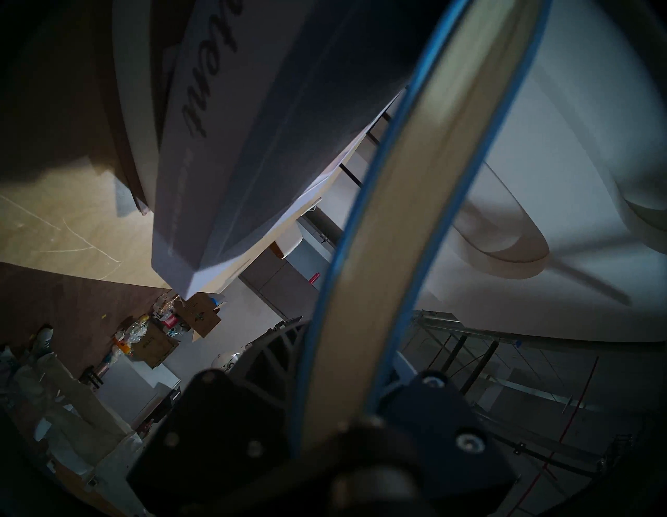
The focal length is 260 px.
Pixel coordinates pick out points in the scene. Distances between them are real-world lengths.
distance from the spot at x=87, y=261 to the spot at x=264, y=297:
4.26 m
distance from the spot at x=536, y=109 to the spot at x=158, y=302:
3.88 m
distance from the spot at x=538, y=87 to the spot at x=167, y=317:
4.13 m
the spot at x=536, y=109 camera depth:
0.93 m
